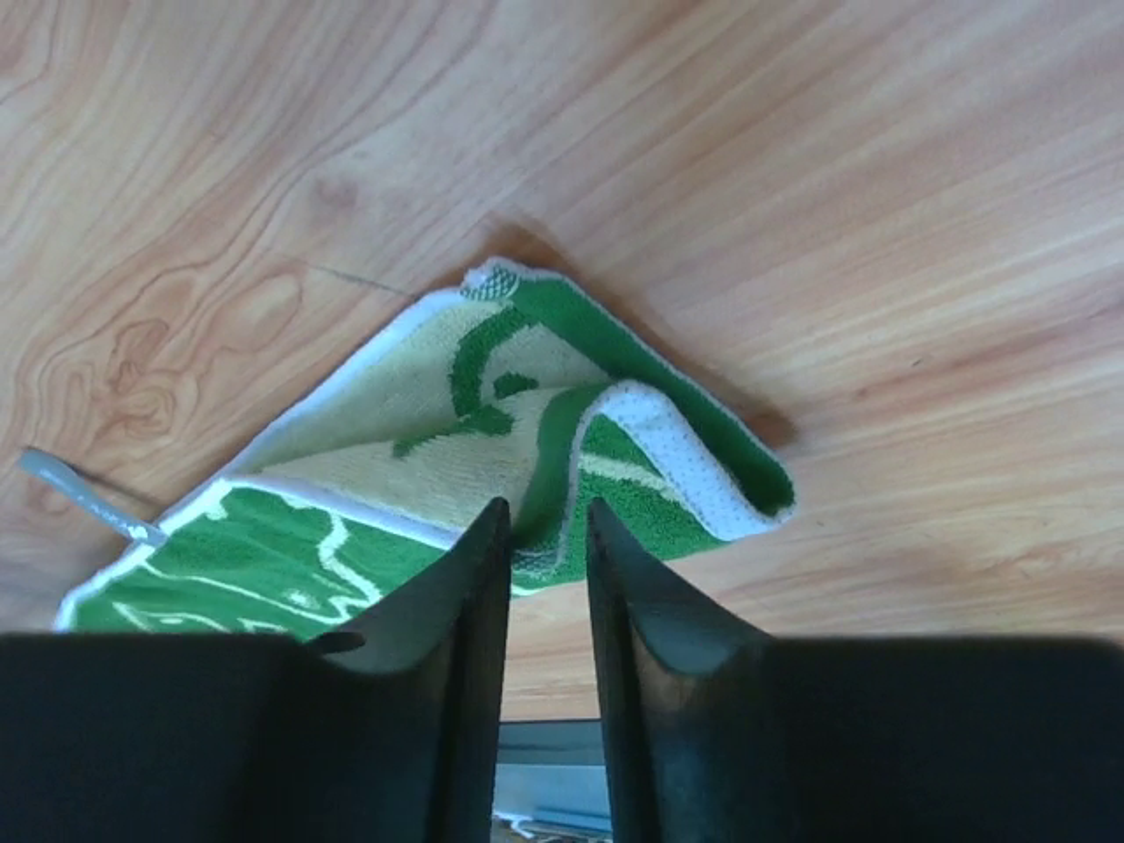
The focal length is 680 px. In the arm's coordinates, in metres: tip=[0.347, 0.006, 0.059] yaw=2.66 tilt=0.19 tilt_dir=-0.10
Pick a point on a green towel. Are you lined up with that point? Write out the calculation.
Green towel: pixel (504, 387)
Where the gripper would land: (559, 462)
Gap right in the picture ≈ -0.019 m
Gap up in the picture ≈ -0.007 m (measured in the arm's xy plane; from this camera angle, the point appears above the landing spot)
Picture right, in the arm's axes = (cos(yaw), sin(yaw)) = (cos(2.66), sin(2.66)) = (-0.886, 0.463)
Picture up, in the arm's axes = (-sin(yaw), cos(yaw)) = (-0.463, -0.886)
Move = gap right × picture right + gap up × picture up = -0.019 × (-0.886, 0.463) + (-0.007) × (-0.463, -0.886) = (0.020, -0.003) m
New position = tip + move = (0.347, 0.006) + (0.020, -0.003) = (0.367, 0.003) m
Length of the move = √(0.020² + (-0.003)²) = 0.02022 m
Lined up (within 0.02 m)? 0.02022 ≥ 0.02, so no
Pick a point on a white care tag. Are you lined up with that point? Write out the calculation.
White care tag: pixel (44, 466)
Where the gripper would land: (559, 462)
Gap right in the picture ≈ -0.216 m
Gap up in the picture ≈ -0.098 m
Picture right, in the arm's axes = (cos(yaw), sin(yaw)) = (cos(2.66), sin(2.66)) = (-0.886, 0.463)
Picture up, in the arm's axes = (-sin(yaw), cos(yaw)) = (-0.463, -0.886)
Move = gap right × picture right + gap up × picture up = -0.216 × (-0.886, 0.463) + (-0.098) × (-0.463, -0.886) = (0.237, -0.013) m
New position = tip + move = (0.347, 0.006) + (0.237, -0.013) = (0.584, -0.007) m
Length of the move = √(0.237² + (-0.013)²) = 0.237 m
Lined up (within 0.02 m)? 0.237 ≥ 0.02, so no
